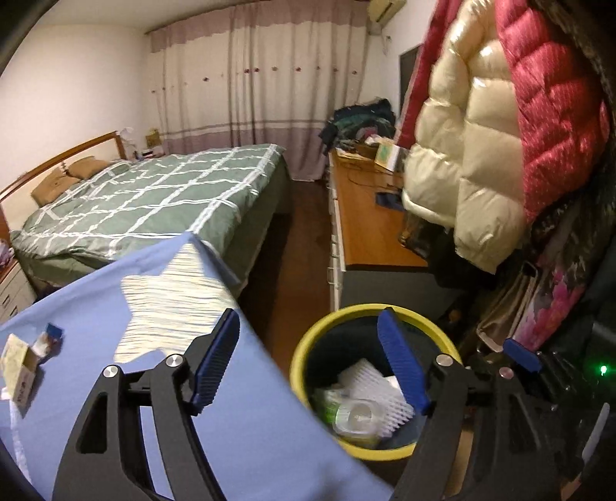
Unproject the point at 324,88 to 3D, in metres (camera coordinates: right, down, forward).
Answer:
(0.222, -1.923, 2.255)

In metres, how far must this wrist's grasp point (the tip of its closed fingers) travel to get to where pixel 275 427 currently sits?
0.128

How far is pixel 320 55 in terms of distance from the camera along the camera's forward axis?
6.628 feet

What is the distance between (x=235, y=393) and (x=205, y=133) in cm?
316.5

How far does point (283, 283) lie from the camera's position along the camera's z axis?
57.91 inches

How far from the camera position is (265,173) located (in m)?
1.449

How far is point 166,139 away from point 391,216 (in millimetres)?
3153

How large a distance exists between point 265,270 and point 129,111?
288.5 centimetres

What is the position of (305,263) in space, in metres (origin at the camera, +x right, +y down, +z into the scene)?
(-0.004, 0.061, 1.644)

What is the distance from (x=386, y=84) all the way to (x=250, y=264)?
8.497ft

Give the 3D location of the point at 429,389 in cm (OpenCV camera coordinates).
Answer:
(4.1, 4.5, 6.2)

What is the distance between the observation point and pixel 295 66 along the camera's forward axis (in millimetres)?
2111

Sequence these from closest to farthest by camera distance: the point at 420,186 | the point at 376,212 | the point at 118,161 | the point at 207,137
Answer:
1. the point at 420,186
2. the point at 376,212
3. the point at 118,161
4. the point at 207,137

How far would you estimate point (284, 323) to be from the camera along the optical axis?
1224 millimetres

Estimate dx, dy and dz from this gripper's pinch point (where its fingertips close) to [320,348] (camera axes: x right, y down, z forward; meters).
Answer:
(0.021, 0.099, 0.189)

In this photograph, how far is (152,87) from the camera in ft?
6.983

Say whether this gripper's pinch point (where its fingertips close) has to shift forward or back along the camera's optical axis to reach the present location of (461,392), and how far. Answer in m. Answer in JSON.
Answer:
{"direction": "back", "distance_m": 0.077}

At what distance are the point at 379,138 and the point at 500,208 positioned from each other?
1.662 meters

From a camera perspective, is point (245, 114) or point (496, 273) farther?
point (245, 114)

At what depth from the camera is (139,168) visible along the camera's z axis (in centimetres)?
169.0

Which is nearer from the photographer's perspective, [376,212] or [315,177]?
[376,212]

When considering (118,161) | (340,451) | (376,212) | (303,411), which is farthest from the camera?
(118,161)

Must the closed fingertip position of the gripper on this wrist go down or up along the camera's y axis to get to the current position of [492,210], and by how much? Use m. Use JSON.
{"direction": "up", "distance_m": 0.098}

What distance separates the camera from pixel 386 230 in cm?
79.0

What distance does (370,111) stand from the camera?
6.555 feet

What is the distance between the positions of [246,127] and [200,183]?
5.858 ft

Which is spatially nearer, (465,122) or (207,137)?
(465,122)
